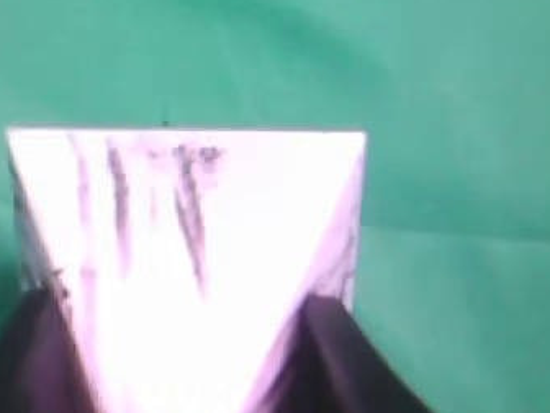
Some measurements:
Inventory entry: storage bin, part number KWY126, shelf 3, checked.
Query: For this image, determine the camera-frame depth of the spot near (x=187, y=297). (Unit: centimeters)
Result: Approx. 11.0 cm.
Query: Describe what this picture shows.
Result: A bright, whitish object with a straight top edge and dark streaks sits between two dark, blurry gripper fingers against a green background.
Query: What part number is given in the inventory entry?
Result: KWY126
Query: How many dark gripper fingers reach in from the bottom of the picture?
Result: There are two dark gripper fingers.
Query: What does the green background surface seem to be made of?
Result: Fabric or cloth
